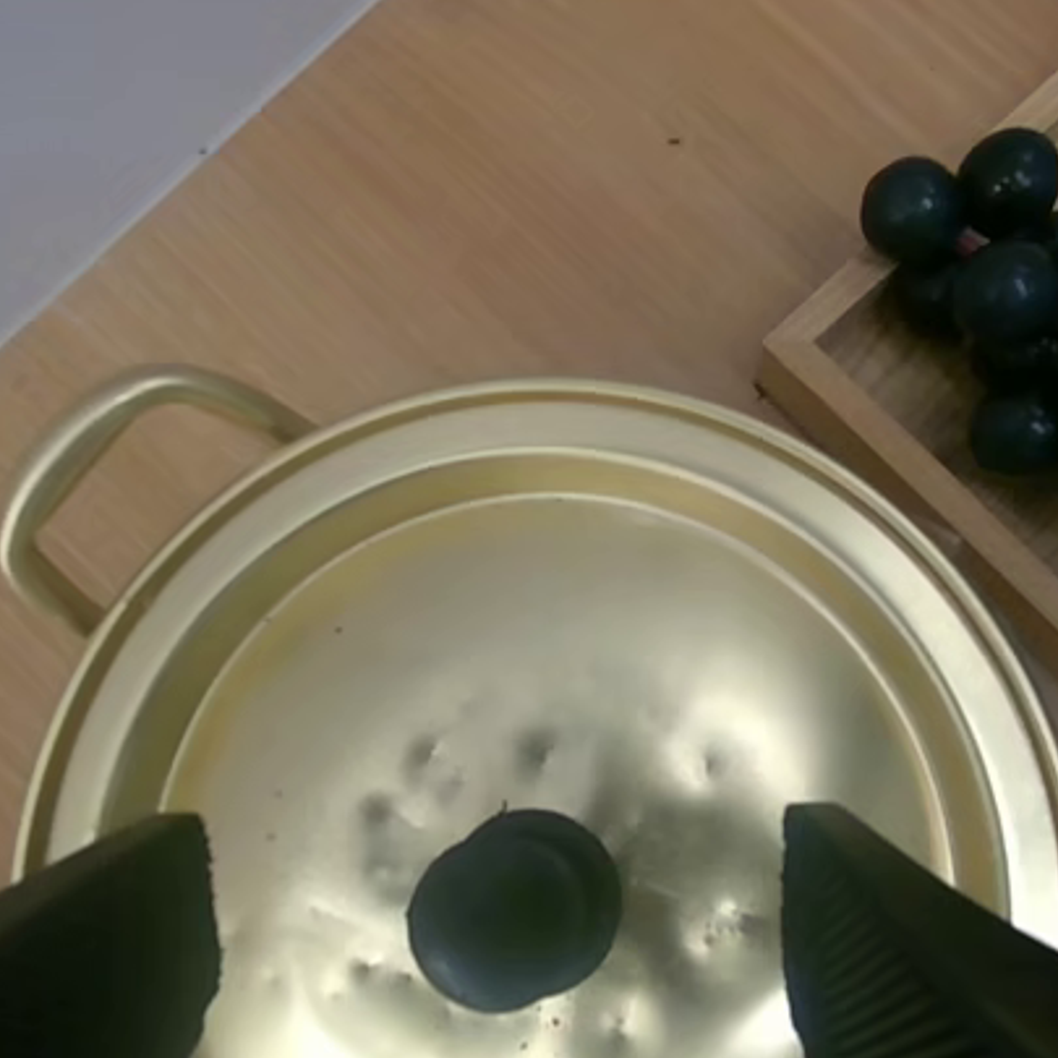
[request] where is the black knob @ (515, 907) relative to the lid @ (625, 667) in camera left/right, up/down, forward/back terms?
A. left by 0.6 inches, then up by 1.2 inches, then back by 1.3 inches B. left by 0.6 inches, then down by 1.2 inches, then back by 1.3 inches
[reply] B
[request] Does the black knob have a width above 0.7 inches?
A. Yes B. No
[reply] A
